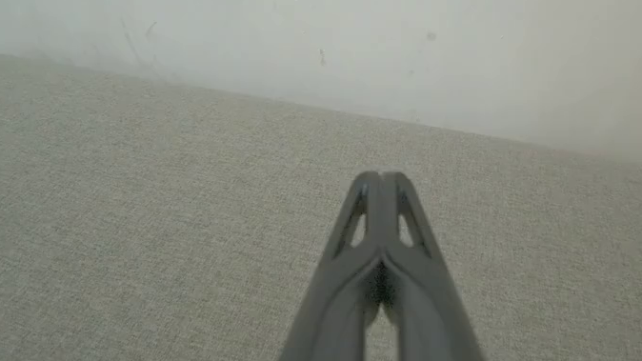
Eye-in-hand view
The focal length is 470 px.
Could you check which is nearer to the camera, the surface at column 301, row 58 or the surface at column 530, row 244?
Answer: The surface at column 530, row 244
Identify whichever of the surface at column 245, row 282 and the surface at column 208, row 7 lies farther from the camera.
Answer: The surface at column 208, row 7
depth from camera for the surface at column 520, row 228
Answer: 30.3cm
camera to the surface at column 623, row 330 distance pls
Answer: 24.3cm
Length of the straight line joining the surface at column 550, row 183 and the surface at column 301, row 58?
Answer: 32.2cm
please estimate depth for the surface at column 550, row 183
Answer: 34.8cm
Give the 3D distance separating the surface at column 520, row 228 and the surface at column 245, row 282.
Answer: 17.7cm
